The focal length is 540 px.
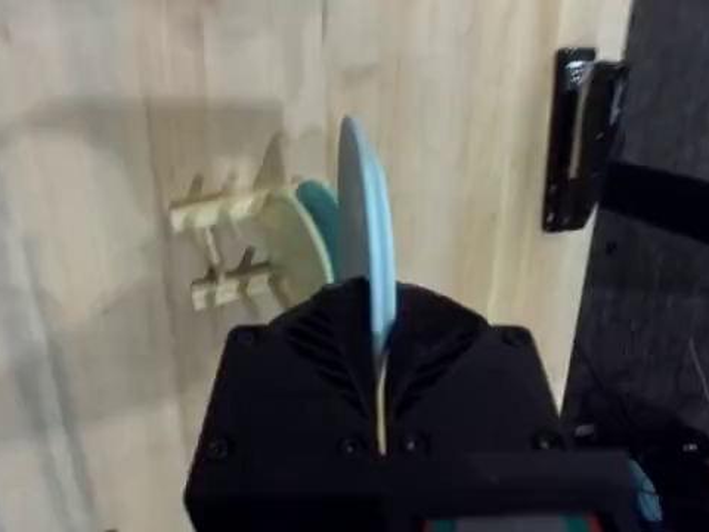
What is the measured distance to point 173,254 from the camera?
1.419 feet

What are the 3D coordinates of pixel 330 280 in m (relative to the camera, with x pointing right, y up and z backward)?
(-0.015, -0.009, -0.349)

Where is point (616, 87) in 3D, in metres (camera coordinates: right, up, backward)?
(0.230, 0.156, -0.462)

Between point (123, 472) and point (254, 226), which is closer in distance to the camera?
point (254, 226)

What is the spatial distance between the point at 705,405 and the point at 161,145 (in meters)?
2.81

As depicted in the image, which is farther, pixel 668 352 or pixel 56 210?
pixel 668 352

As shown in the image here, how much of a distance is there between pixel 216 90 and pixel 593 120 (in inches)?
13.07

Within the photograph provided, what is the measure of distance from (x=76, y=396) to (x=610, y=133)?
1.684ft

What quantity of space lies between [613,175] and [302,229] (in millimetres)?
1461

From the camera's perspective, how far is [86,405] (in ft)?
1.48

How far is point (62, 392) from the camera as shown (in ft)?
1.44

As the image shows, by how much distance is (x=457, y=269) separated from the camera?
542mm

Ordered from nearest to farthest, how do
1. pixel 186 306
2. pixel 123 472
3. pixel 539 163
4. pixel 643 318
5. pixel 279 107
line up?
1. pixel 279 107
2. pixel 186 306
3. pixel 123 472
4. pixel 539 163
5. pixel 643 318

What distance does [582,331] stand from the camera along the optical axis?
6.526 ft

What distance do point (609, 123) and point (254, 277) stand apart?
0.34 meters

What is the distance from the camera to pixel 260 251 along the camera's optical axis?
0.46 m

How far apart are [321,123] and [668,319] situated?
7.133 feet

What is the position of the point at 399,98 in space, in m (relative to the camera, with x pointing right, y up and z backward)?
(0.038, 0.143, -0.457)

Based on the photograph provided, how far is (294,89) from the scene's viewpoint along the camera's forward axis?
0.42m

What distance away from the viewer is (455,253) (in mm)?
534

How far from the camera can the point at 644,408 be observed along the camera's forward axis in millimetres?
2292

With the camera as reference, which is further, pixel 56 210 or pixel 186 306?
pixel 186 306

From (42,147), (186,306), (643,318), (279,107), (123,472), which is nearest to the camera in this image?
(42,147)
